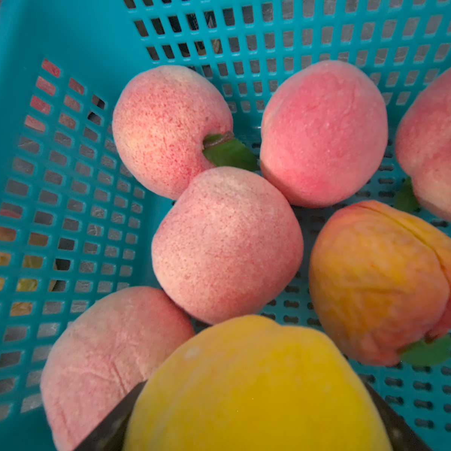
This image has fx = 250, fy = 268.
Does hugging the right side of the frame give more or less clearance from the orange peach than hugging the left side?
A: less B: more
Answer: A
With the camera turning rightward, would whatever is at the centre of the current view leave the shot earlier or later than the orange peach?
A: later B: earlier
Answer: B
